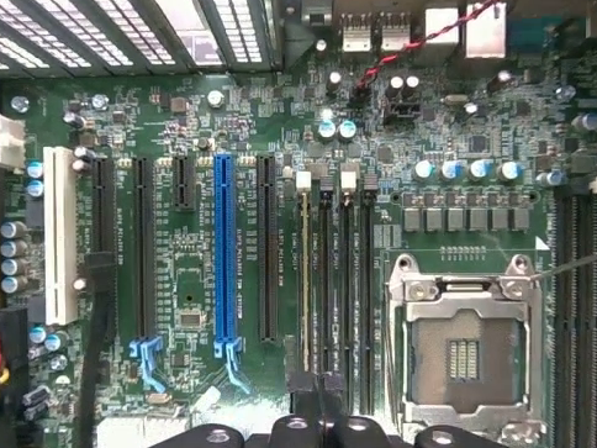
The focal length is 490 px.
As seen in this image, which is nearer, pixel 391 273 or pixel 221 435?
pixel 221 435

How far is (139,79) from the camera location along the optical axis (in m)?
0.246

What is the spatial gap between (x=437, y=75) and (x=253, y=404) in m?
0.187

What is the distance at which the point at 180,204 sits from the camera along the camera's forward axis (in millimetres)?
235

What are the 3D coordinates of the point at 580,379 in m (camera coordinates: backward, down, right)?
(-0.236, 0.076, 0.138)

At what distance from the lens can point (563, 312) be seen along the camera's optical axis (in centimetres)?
23.7

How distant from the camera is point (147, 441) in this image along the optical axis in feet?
0.774

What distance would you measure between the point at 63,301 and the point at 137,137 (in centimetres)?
8.9

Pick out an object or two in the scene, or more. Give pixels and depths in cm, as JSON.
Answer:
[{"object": "motherboard", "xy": [186, 298], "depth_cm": 24.2}, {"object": "ram", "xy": [306, 298], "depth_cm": 24.0}]

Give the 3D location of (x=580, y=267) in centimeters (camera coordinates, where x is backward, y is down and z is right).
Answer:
(-23.8, 2.1, 13.7)

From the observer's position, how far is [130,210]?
0.244m

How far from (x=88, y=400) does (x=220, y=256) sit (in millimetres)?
100

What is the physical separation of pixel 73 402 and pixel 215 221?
0.121 m

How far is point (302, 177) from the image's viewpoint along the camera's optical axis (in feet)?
0.733

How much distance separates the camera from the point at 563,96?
241mm

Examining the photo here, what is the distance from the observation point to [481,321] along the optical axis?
23.7 centimetres

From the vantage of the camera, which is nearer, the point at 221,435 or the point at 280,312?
the point at 221,435
